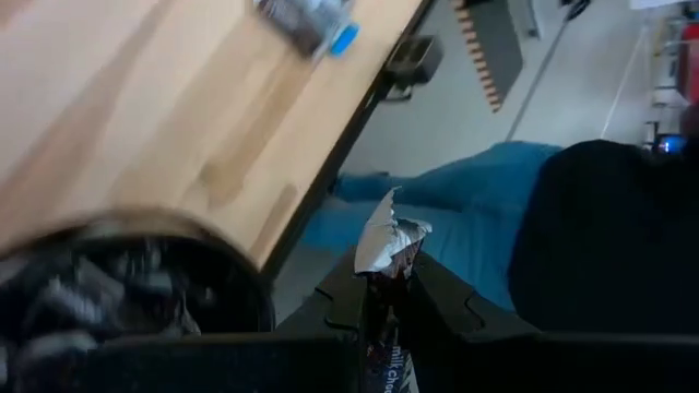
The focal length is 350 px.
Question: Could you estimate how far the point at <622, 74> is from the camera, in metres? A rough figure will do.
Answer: The depth is 3.44 m.

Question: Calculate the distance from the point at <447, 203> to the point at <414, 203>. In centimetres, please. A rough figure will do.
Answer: roughly 13 cm

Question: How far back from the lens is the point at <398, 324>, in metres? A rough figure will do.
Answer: Maybe 0.09 m.

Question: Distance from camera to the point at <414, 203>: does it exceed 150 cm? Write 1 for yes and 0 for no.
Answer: 0

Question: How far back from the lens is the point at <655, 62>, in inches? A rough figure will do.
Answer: About 154 in from the camera.

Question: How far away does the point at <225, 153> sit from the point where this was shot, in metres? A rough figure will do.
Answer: It's about 0.29 m away.

